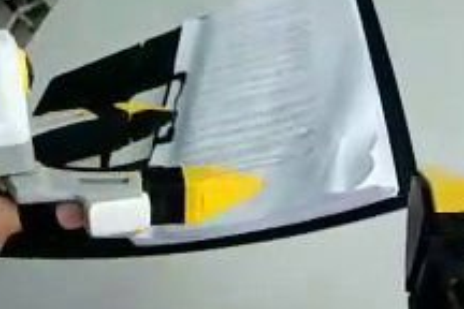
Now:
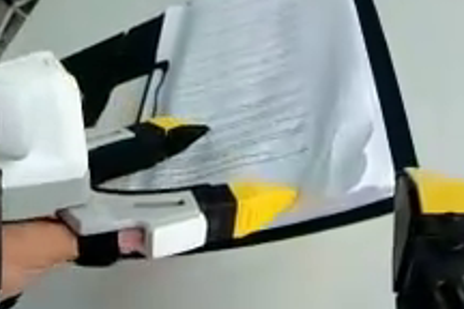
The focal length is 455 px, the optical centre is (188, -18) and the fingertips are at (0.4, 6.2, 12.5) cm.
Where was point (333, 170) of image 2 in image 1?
[340, 171]
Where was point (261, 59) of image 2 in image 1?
[274, 71]
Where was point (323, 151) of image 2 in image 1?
[330, 154]
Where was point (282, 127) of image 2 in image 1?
[293, 133]
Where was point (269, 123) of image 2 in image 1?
[281, 129]
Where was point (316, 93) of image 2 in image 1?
[326, 103]
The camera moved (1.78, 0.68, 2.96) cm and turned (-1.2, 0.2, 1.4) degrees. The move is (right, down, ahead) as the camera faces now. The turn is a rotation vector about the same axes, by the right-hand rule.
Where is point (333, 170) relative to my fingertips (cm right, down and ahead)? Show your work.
Match in image 1: (340, 171)
Lens distortion: too large to triangulate
Depth by eye ≈ 24.4 cm
Right of the camera ≈ 8.6 cm
Down from the camera ≈ 11.2 cm
From the fingertips = (right, down, depth) - fingertips = (8.6, 11.2, 24.4) - (0.4, 6.2, 12.5) = (8.2, 5.0, 11.9) cm
If I closed now, would that point be between the fingertips? no
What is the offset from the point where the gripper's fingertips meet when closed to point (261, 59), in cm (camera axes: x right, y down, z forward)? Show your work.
Match in image 1: (274, 71)
Lens distortion: too large to triangulate
Depth by eye ≈ 37.7 cm
Right of the camera = (x - centre x) × depth / focal length = (261 - 188) × 37.7 / 455 = 6.0 cm
Down from the camera = (y - centre y) × depth / focal length = (59 - (-18)) × 37.7 / 455 = 6.4 cm
From the fingertips = (right, down, depth) - fingertips = (6.0, 6.4, 37.7) - (0.4, 6.2, 12.5) = (5.6, 0.2, 25.2) cm
If I closed now, would that point be between the fingertips? no
